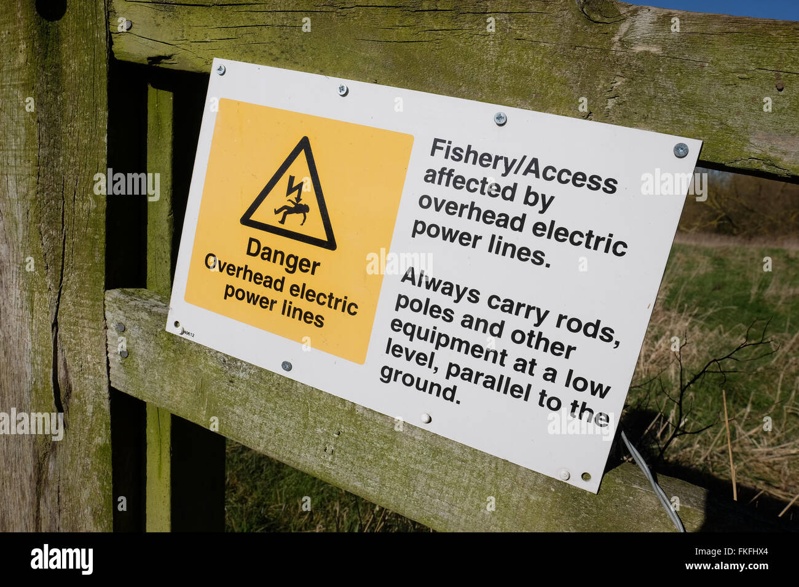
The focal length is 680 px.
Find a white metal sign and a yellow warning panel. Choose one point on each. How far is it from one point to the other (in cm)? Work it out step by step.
White metal sign: at (430, 255), depth ≈ 39.6 cm
Yellow warning panel: at (295, 223), depth ≈ 44.0 cm
Gap in the image plane ≈ 8.9 cm
Depth gap = 44.0 − 39.6 = 4.4 cm
Total distance = √(gap in the image plane² + depth gap²) = √(8.9² + 4.4²) = 9.9 cm
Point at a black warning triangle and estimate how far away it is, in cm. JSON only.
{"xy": [292, 188], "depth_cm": 43.5}
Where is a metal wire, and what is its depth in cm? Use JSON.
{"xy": [654, 484], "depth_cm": 36.1}
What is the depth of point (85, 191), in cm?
51.1
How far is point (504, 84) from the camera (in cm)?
37.6
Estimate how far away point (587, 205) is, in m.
0.36
